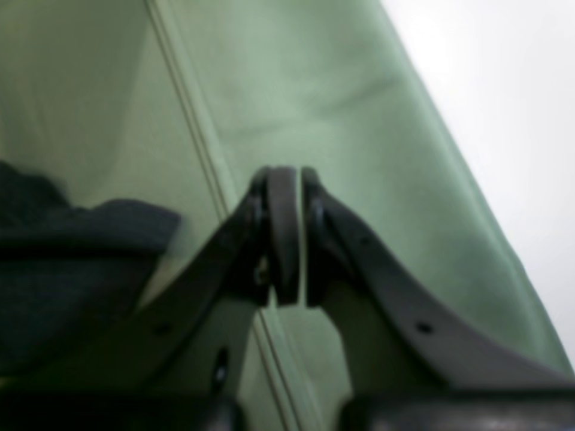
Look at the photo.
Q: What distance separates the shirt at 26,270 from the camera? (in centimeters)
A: Approx. 19.4 centimeters.
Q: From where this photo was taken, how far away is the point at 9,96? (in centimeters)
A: Approx. 22.1 centimeters.
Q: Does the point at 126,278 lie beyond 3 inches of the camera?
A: Yep.
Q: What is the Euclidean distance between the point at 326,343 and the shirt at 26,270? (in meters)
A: Approx. 0.182 meters.
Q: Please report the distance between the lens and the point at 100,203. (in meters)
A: Approx. 0.209 meters.
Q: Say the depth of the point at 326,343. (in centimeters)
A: Approx. 19.9 centimeters.
